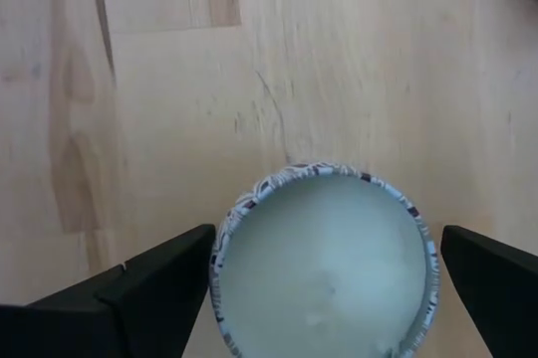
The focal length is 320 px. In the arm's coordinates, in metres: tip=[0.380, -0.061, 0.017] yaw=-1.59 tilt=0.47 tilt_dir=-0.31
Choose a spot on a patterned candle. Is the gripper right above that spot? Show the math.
Patterned candle: at (325, 264)
Going straight down, the gripper lands at: (331, 237)
Gap right in the picture ≈ -0.002 m
Gap up in the picture ≈ -0.009 m
Picture right, in the arm's axes = (cos(yaw), sin(yaw)) = (cos(-1.59), sin(-1.59)) = (-0.019, -1.000)
Picture up, in the arm's axes = (-sin(yaw), cos(yaw)) = (1.000, -0.019)
Move = gap right · picture right + gap up · picture up = -0.002 · (-0.019, -1.000) + (-0.009) · (1.000, -0.019) = (-0.009, 0.002) m
Target = tip + move = (0.380, -0.061) + (-0.009, 0.002) = (0.371, -0.059) m
Distance to move = √((-0.009)² + 0.002²) = 0.009 m
Lined up (within 0.02 m)? 0.009 < 0.02, so yes
